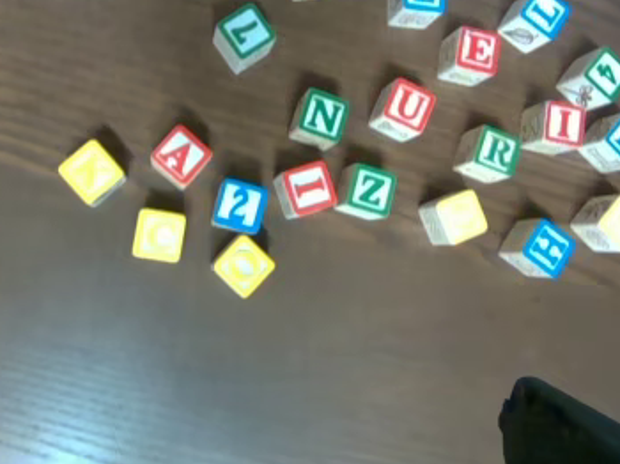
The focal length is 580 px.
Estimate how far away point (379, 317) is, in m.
0.41
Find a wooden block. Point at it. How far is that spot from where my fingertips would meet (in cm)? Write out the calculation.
Where the fingertips would meet: at (227, 411), depth ≈ 9.5 cm
Wooden block: at (93, 172), depth ≈ 35.9 cm
Ahead = object depth - fingertip depth = 35.9 - 9.5 = 26.4 cm
Right of the fingertips ≈ -8.6 cm
Down from the fingertips ≈ -5.6 cm
Total distance = sqrt(ahead^2 + right^2 + down^2) = sqrt(26.4^2 + (-8.6)^2 + (-5.6)^2) = 28.3 cm
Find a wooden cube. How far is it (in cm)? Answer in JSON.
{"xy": [612, 224], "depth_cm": 39.9}
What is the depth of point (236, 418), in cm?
38.9
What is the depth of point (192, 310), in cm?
39.1
